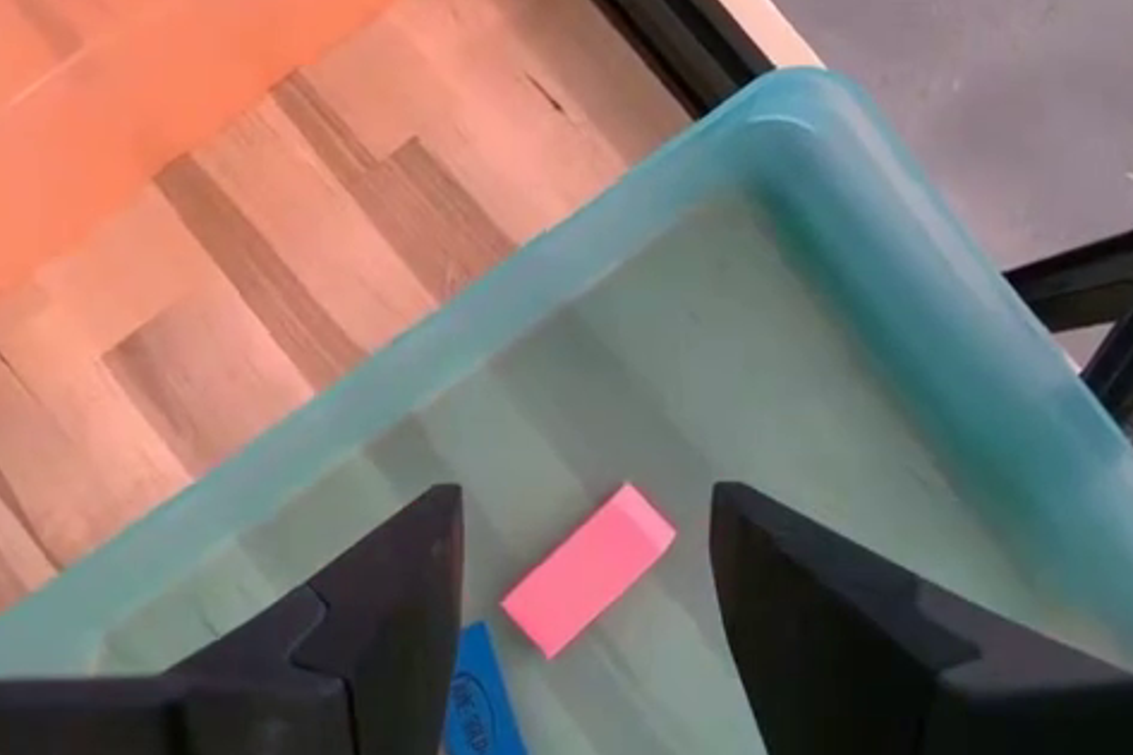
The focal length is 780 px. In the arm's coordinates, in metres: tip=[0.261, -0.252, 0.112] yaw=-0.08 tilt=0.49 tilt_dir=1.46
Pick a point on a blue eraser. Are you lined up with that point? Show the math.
Blue eraser: pixel (485, 744)
Going straight down, the gripper lands at: (554, 500)
Offset right in the image ≈ -0.019 m
Offset up in the image ≈ -0.065 m
Image right, in the arm's axes = (cos(yaw), sin(yaw)) = (cos(-0.08), sin(-0.08)) = (0.997, -0.080)
Image up, in the arm's axes = (-sin(yaw), cos(yaw)) = (0.080, 0.997)
Move = offset right × image right + offset up × image up = -0.019 × (0.997, -0.080) + (-0.065) × (0.080, 0.997) = (-0.024, -0.063) m
Target = tip + move = (0.261, -0.252) + (-0.024, -0.063) = (0.237, -0.315) m
Distance to move = √((-0.024)² + (-0.063)²) = 0.067 m
Lined up (within 0.02 m)? 0.067 ≥ 0.02, so no
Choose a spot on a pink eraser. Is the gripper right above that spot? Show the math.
Pink eraser: pixel (612, 550)
Going straight down, the gripper lands at: (554, 500)
Offset right in the image ≈ 0.016 m
Offset up in the image ≈ -0.014 m
Image right, in the arm's axes = (cos(yaw), sin(yaw)) = (cos(-0.08), sin(-0.08)) = (0.997, -0.080)
Image up, in the arm's axes = (-sin(yaw), cos(yaw)) = (0.080, 0.997)
Move = offset right × image right + offset up × image up = 0.016 × (0.997, -0.080) + (-0.014) × (0.080, 0.997) = (0.015, -0.015) m
Target = tip + move = (0.261, -0.252) + (0.015, -0.015) = (0.276, -0.267) m
Distance to move = √(0.015² + (-0.015)²) = 0.021 m
Lined up (within 0.02 m)? 0.021 ≥ 0.02, so no
